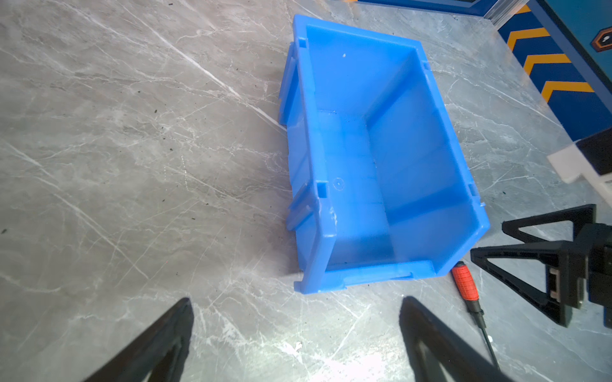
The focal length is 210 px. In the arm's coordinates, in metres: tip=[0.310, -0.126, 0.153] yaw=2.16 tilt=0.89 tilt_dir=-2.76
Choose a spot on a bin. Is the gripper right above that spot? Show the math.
Bin: at (338, 82)
Where the gripper would land: (263, 295)
Gap right in the image: about 0.075 m
Gap up in the image: about 0.231 m
Image right, in the arm's axes = (cos(yaw), sin(yaw)) = (cos(2.16), sin(2.16)) = (-0.556, 0.831)
Image up, in the arm's axes = (-sin(yaw), cos(yaw)) = (-0.831, -0.556)
Move = gap right * image right + gap up * image up = 0.075 * (-0.556, 0.831) + 0.231 * (-0.831, -0.556) = (-0.234, -0.066) m
Target = tip + move = (0.310, -0.126) + (-0.234, -0.066) = (0.076, -0.192) m
Distance to move = sqrt((-0.234)^2 + (-0.066)^2) = 0.243 m
Lined up (within 0.02 m)? 0.243 >= 0.02, so no
